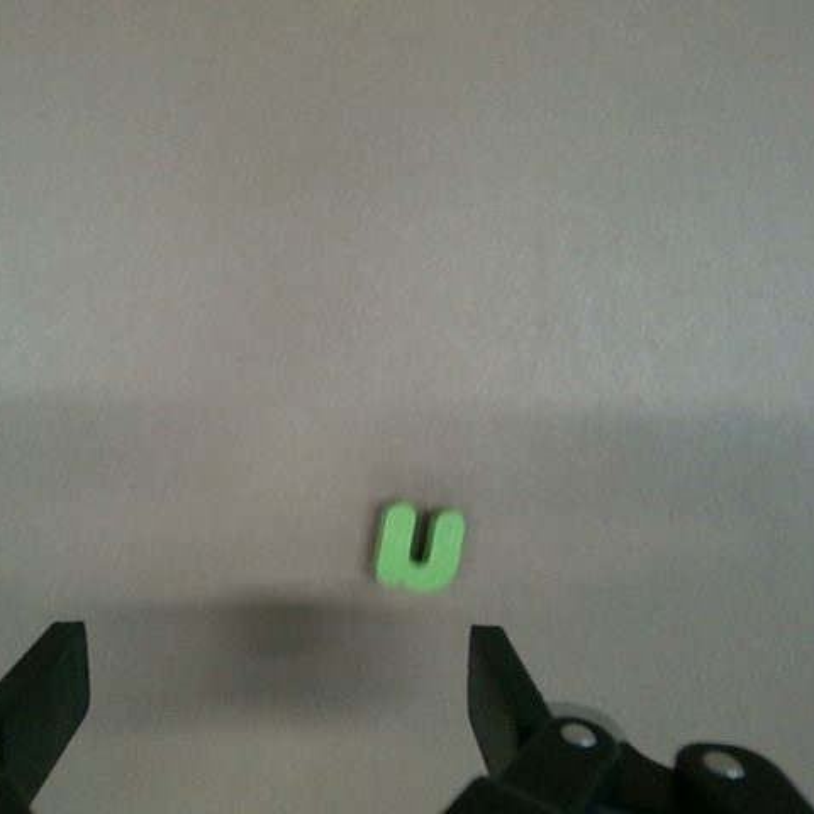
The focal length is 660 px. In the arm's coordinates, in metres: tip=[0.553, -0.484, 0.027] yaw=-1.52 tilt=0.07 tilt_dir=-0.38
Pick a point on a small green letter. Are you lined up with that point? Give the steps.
Small green letter: pixel (428, 575)
Going straight down, the gripper lands at: (281, 619)
Offset right in the image ~ 0.043 m
Offset up in the image ~ 0.015 m
Image right, in the arm's axes = (cos(yaw), sin(yaw)) = (cos(-1.52), sin(-1.52)) = (0.051, -0.999)
Image up, in the arm's axes = (-sin(yaw), cos(yaw)) = (0.999, 0.051)
Move = offset right * image right + offset up * image up = 0.043 * (0.051, -0.999) + 0.015 * (0.999, 0.051) = (0.017, -0.042) m
Goal = tip + move = (0.553, -0.484) + (0.017, -0.042) = (0.570, -0.526) m
Length of the move = sqrt(0.017**2 + (-0.042)**2) = 0.045 m
Lined up (within 0.02 m)? 0.045 >= 0.02, so no
